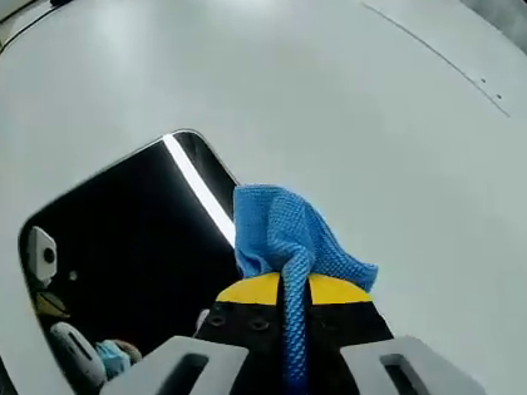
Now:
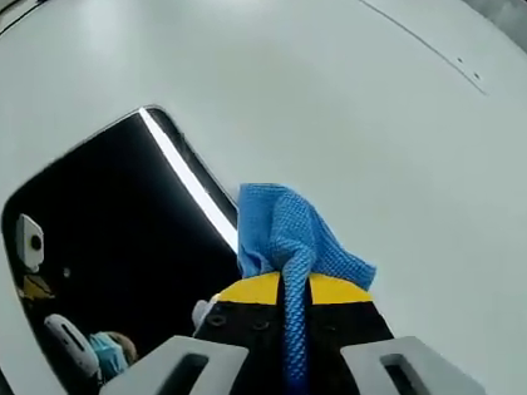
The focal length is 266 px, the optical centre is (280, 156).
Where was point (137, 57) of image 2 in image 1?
[155, 66]
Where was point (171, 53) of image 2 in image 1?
[190, 63]
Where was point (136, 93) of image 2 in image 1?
[155, 103]
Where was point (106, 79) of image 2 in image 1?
[123, 88]
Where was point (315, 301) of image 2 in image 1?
on the gripper
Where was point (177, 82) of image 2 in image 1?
[197, 93]
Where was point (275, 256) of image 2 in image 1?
on the gripper
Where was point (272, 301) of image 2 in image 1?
on the gripper
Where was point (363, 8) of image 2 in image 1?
[380, 21]
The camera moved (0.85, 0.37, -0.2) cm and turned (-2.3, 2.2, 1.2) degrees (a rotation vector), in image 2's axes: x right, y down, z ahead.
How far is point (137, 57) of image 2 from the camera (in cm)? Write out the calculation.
Same point in image 1: (155, 66)
Lens distortion: too large to triangulate
Depth ≈ 20.9 cm
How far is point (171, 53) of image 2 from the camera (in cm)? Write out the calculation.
Same point in image 1: (190, 63)
Lens distortion: too large to triangulate
Depth ≈ 21.6 cm
